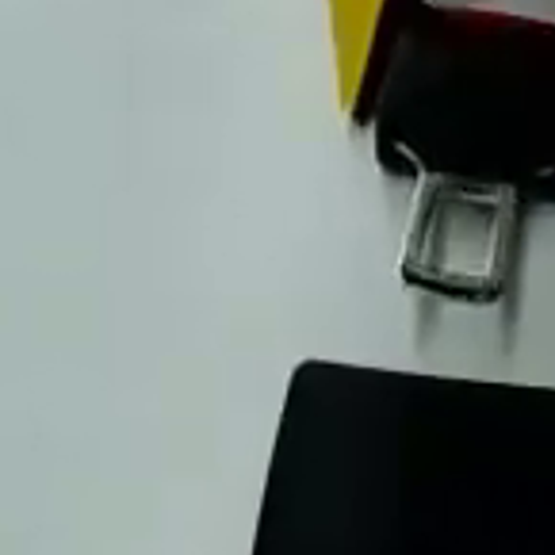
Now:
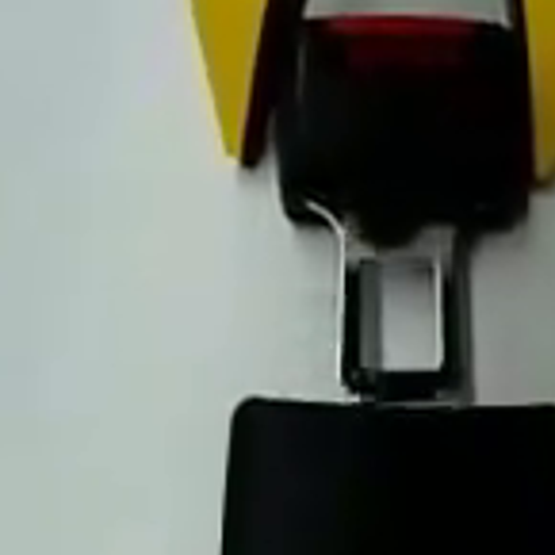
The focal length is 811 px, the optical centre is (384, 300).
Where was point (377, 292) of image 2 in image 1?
moved
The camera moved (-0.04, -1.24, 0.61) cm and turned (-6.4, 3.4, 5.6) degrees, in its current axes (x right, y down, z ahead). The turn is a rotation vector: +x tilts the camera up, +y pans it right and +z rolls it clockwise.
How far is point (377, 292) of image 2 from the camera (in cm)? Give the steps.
Same point in image 1: it moved, so can't triangulate
Estimated depth: about 15.5 cm
